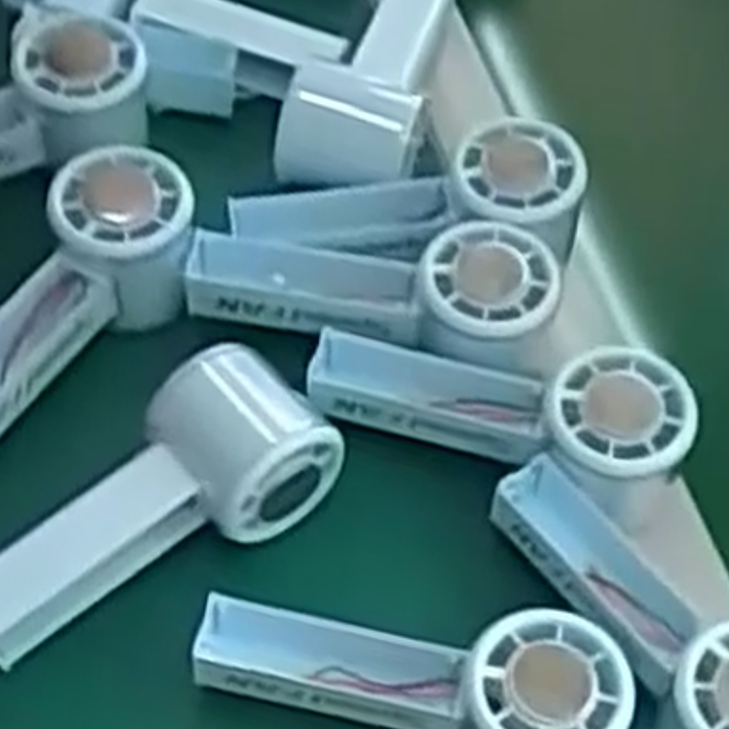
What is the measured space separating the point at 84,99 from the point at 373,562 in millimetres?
236

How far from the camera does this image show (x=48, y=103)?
2.061 ft

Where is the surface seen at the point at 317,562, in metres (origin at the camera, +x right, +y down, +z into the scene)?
(-0.018, 0.078, 0.560)

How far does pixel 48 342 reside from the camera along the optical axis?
0.589m

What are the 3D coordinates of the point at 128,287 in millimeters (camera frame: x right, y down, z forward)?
(-97, -31, 602)

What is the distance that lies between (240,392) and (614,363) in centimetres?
14.5

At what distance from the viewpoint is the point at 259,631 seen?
517mm

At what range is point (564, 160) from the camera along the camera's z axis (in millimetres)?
612

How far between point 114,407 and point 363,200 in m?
0.141

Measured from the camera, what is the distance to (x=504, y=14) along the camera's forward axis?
1729 mm

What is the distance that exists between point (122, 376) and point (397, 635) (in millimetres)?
190

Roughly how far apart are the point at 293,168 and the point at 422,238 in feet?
0.232

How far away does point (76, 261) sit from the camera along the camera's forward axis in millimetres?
589

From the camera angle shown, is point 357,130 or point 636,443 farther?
point 357,130

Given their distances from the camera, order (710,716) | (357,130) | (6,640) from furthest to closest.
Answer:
(357,130)
(6,640)
(710,716)

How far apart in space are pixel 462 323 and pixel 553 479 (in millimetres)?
74

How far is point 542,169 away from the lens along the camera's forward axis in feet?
2.009

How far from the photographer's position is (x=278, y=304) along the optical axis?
0.602 meters

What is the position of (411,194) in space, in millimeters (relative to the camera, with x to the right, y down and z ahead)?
(20, -73, 633)

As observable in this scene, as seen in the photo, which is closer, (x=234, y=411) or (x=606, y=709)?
(x=606, y=709)

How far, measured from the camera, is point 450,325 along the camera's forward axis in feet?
1.892

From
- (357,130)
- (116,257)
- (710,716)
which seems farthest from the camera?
(357,130)

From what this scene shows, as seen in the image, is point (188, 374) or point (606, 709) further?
point (188, 374)
